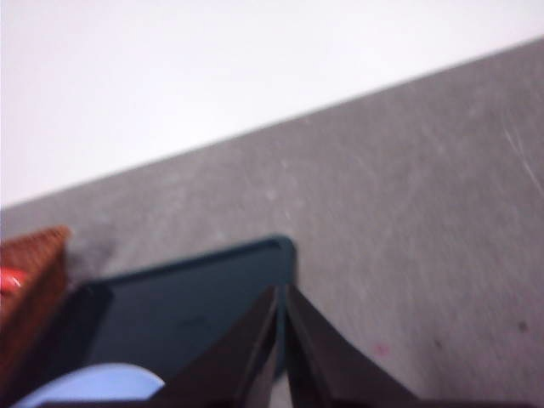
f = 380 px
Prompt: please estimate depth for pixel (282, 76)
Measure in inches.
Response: about 27.2 in

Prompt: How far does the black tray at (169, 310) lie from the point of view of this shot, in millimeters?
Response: about 361 mm

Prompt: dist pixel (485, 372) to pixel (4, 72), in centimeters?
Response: about 86.0 cm

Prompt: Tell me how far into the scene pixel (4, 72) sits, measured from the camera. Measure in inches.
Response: about 27.8 in

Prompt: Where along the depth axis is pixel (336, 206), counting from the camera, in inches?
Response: about 16.6 in

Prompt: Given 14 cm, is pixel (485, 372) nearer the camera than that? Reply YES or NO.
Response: NO

